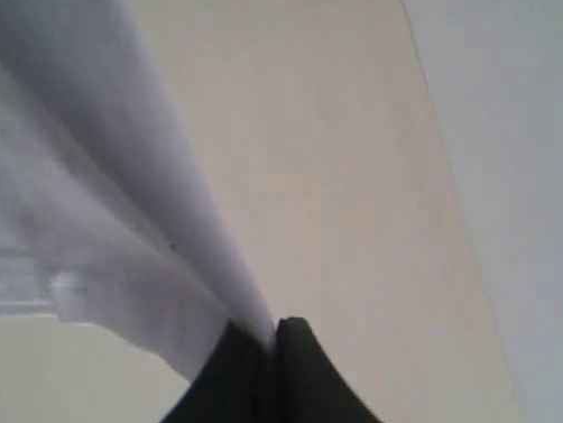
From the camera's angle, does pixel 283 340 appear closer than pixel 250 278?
Yes

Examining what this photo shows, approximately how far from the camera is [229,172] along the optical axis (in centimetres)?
33.4

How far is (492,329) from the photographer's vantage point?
0.487 metres

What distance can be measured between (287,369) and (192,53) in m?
0.260

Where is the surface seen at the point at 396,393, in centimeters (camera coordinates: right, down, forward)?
(8.6, 13.6, 41.9)

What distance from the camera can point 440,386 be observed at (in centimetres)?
44.8

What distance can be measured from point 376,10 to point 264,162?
5.88 inches

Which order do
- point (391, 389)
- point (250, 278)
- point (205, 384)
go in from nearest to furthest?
point (205, 384) → point (250, 278) → point (391, 389)

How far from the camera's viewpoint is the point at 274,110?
35.3cm

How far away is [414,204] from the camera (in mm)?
430

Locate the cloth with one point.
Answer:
(76, 204)

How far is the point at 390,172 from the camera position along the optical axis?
1.360 ft

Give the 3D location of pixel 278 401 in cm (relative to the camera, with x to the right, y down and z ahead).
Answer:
(-0.1, 3.4, 10.0)

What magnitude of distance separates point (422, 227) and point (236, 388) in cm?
36.8

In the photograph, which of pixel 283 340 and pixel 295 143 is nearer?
pixel 283 340

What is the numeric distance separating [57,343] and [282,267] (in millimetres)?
142

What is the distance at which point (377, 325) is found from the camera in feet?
1.336

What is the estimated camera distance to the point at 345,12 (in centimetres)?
38.7
